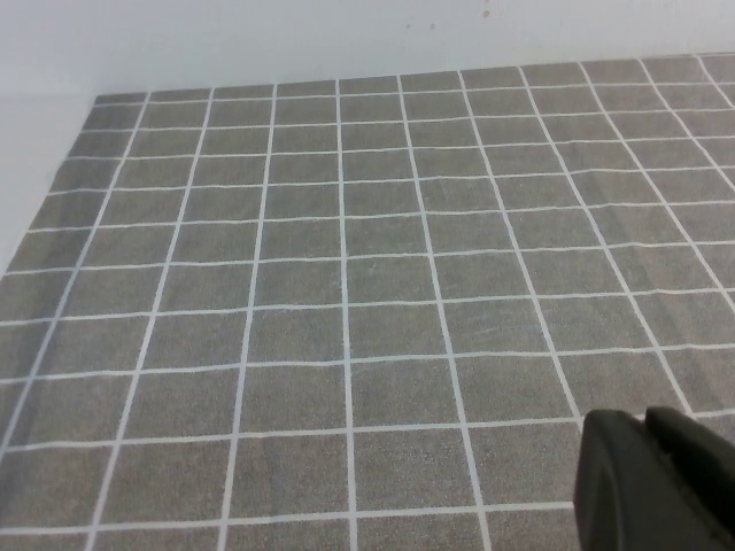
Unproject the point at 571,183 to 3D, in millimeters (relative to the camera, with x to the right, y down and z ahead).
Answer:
(138, -72, 465)

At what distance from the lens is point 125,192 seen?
438mm

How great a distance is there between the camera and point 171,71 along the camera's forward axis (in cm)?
55.3

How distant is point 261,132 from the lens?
503 mm

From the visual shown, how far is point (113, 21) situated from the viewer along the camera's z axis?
0.521 meters

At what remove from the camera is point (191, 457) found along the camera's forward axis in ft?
0.938

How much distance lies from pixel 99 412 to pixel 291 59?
1.165 feet

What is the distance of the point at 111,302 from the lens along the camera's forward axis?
358 mm

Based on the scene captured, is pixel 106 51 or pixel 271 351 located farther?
pixel 106 51

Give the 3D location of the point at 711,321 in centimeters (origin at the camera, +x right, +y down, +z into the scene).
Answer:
(18.0, 1.6, 36.5)

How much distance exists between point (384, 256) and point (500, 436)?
13.4cm

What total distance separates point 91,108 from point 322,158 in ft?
0.609

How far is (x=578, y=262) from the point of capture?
398mm

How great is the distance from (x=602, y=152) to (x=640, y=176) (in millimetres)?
36

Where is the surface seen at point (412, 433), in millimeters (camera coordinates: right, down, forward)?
(21, 61, 299)

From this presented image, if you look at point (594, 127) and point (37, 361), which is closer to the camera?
point (37, 361)

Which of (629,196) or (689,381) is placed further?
(629,196)

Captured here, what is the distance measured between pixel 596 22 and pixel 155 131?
36.4 centimetres

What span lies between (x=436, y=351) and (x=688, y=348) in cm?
12.5

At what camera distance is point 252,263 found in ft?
1.268

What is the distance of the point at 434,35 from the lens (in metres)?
0.565
